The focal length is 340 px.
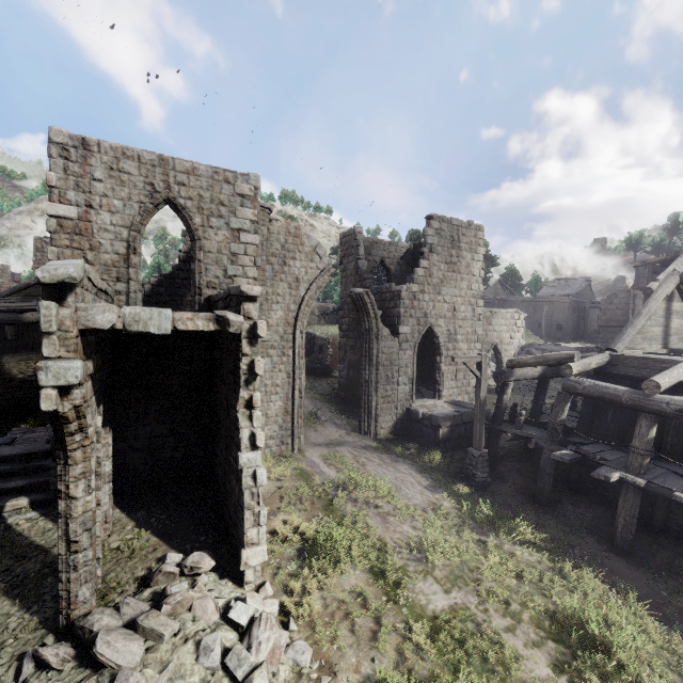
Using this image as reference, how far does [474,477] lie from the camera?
12438mm

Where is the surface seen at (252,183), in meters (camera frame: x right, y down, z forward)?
(-3.23, -5.74, 12.37)

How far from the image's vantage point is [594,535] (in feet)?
33.0

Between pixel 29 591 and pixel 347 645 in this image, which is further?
pixel 29 591

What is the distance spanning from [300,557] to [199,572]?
235cm

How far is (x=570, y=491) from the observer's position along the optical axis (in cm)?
1234

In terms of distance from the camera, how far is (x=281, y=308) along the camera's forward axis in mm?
13562

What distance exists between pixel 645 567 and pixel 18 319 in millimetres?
25320

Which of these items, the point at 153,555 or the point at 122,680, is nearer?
the point at 122,680

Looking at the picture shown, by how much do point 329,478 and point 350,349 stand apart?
9.58 metres

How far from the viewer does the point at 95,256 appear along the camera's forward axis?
10250 mm

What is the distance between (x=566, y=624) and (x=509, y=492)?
537 cm

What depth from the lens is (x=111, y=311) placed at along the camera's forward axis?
5789mm

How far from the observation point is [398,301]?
16.7 m

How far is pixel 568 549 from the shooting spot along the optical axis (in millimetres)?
9469

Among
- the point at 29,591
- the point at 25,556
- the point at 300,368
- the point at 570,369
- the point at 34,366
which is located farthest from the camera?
the point at 34,366

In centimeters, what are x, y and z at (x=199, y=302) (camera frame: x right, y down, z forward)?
(-486, -133, 1164)

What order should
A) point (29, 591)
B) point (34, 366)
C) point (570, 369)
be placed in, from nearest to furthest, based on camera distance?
point (29, 591)
point (570, 369)
point (34, 366)

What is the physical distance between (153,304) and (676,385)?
65.2 ft

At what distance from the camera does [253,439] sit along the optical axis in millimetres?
7852

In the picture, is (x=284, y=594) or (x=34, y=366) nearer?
(x=284, y=594)

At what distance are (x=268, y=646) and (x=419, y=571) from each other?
3.87 m

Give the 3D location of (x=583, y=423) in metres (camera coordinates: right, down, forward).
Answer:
(8.80, 2.97, 12.44)
